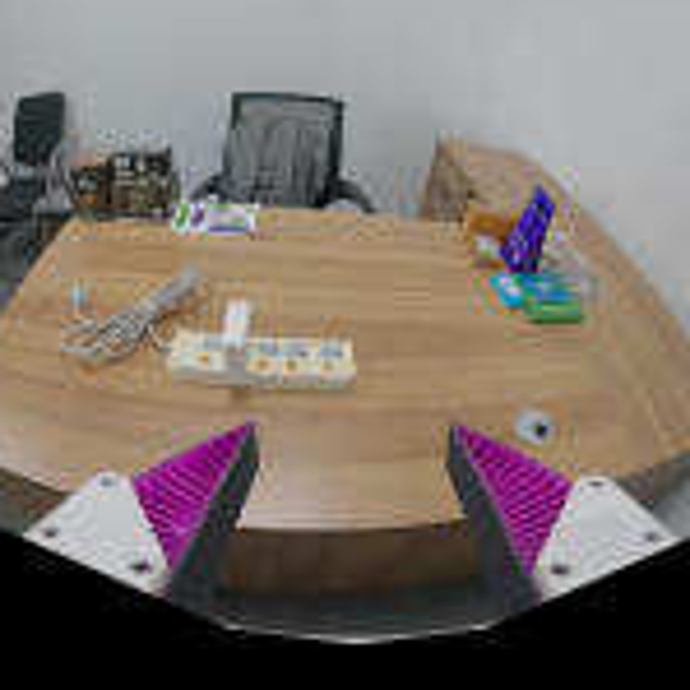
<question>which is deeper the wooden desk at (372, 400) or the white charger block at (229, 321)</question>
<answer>the wooden desk</answer>
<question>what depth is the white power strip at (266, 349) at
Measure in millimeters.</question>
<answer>roughly 575 millimeters</answer>
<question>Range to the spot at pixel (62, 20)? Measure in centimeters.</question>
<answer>roughly 106.5 centimeters</answer>
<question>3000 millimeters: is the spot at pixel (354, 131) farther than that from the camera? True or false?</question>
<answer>false</answer>
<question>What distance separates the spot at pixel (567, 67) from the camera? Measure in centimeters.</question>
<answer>roughly 119.2 centimeters</answer>
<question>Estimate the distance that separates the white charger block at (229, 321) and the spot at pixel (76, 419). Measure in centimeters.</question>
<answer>roughly 27.0 centimeters</answer>
